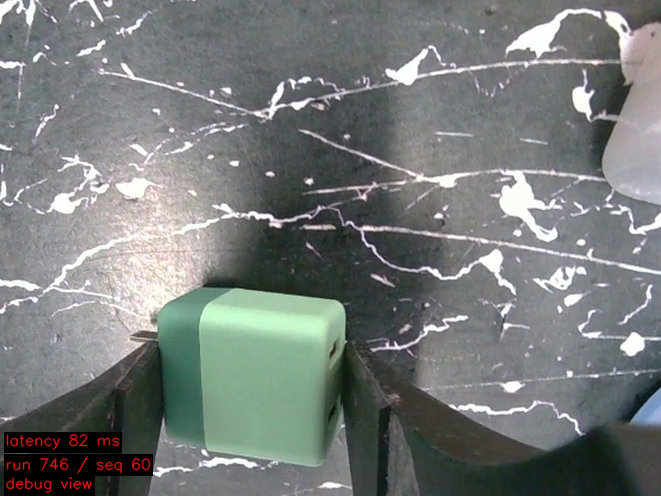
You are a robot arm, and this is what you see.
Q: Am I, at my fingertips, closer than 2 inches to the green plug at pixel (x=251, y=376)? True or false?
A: true
